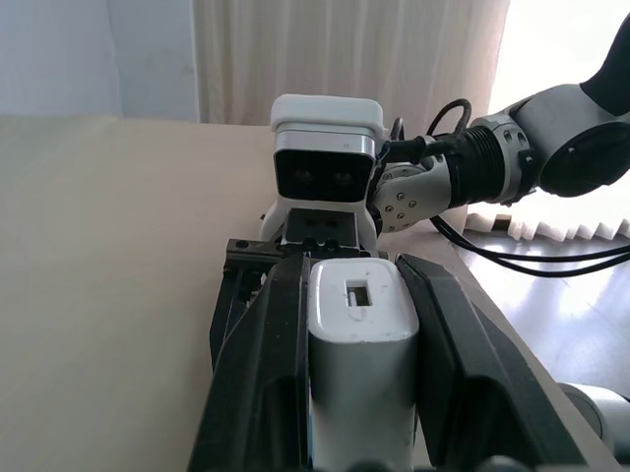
Query: What depth would a depth sensor at the camera report for the spot at (287, 217)? No need to be exact. Reply in plain English.
Result: The spot at (287, 217) appears at a camera distance of 19 centimetres.
Query: Which is at less depth: the white charger located at (356, 374) or the spot at (290, 123)? Reply in plain English.
Result: Looking at the white charger located at (356, 374) and the spot at (290, 123), what sits nearer the lens is the white charger located at (356, 374).
Query: distance camera the spot at (423, 343)
No need to be exact. Reply in plain English.
Result: The spot at (423, 343) lies at roughly 7 centimetres from the camera.
Query: Depth of the spot at (368, 295) from the viewer? No need to be exact. Reply in plain English.
Result: As far as I can tell, the spot at (368, 295) is 8 centimetres from the camera.
Query: Let me know the depth of the spot at (610, 446). No need to be exact. Reply in plain English.
Result: The distance between the camera and the spot at (610, 446) comes out to 28 centimetres.
Query: How much distance separates the camera from the spot at (440, 301)? No need to be exact. Reply in plain English.
Result: The depth of the spot at (440, 301) is 7 centimetres.
